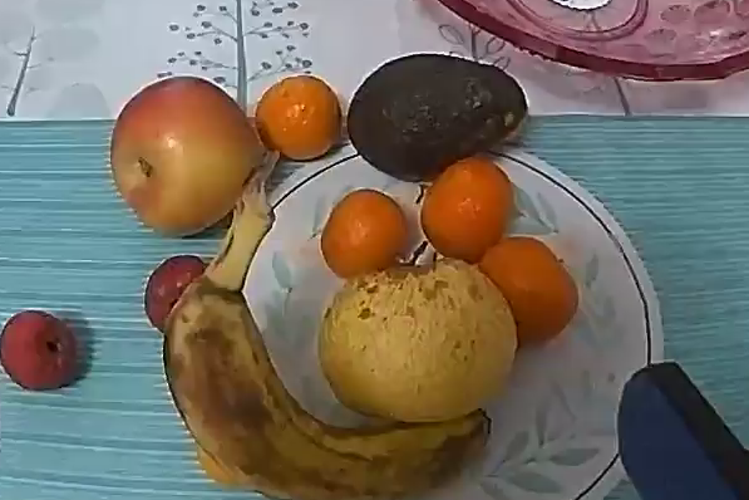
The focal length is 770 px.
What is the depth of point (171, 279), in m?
0.311
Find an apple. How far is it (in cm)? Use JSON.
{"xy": [187, 150], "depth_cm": 31.8}
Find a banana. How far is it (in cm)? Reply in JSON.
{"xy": [256, 440], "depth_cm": 24.0}
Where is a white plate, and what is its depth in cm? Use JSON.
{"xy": [550, 467], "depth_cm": 28.8}
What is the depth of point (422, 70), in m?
0.338
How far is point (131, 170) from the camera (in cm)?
32.9
